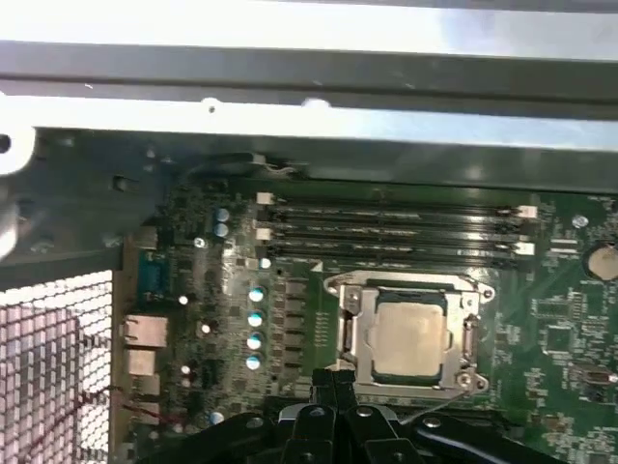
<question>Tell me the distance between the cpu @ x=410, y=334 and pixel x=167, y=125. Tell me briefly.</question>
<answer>About 18.6 centimetres apart.</answer>
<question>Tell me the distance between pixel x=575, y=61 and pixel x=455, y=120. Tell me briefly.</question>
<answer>About 2.8 centimetres apart.</answer>
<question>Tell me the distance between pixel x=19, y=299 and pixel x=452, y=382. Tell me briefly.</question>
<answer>About 22.0 centimetres apart.</answer>
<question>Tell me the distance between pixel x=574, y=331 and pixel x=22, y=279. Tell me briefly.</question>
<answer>About 28.4 centimetres apart.</answer>
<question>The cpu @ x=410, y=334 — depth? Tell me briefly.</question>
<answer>22.4 centimetres from the camera.</answer>
